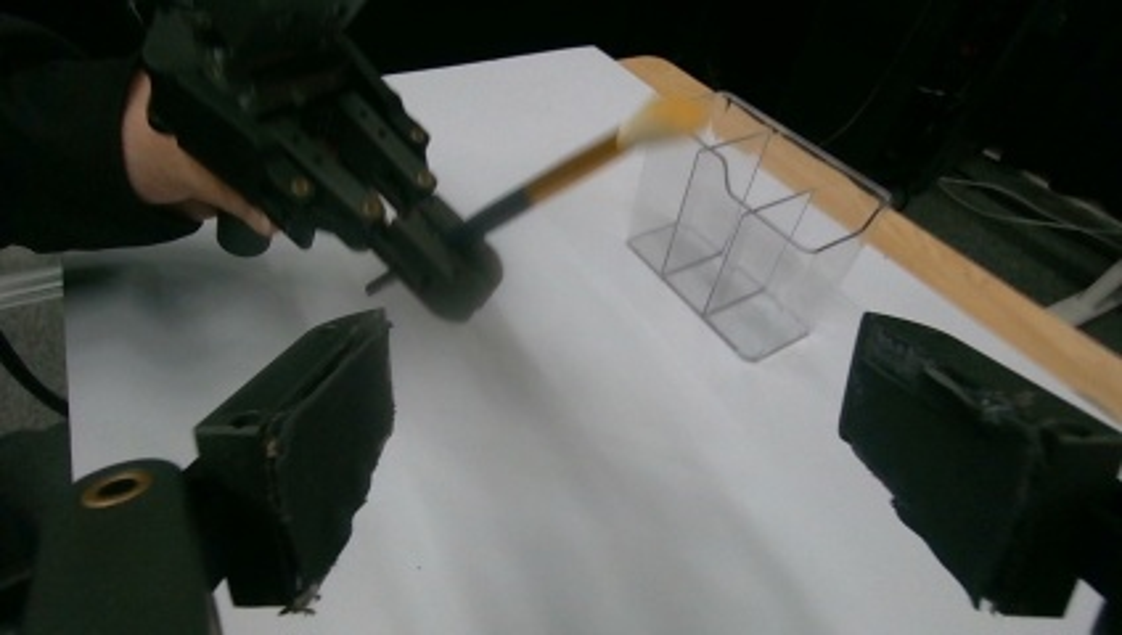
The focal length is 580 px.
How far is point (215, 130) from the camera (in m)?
0.180
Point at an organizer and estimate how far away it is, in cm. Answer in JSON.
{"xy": [752, 215], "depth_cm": 29.6}
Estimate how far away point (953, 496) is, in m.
0.071
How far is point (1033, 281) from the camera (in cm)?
148.3
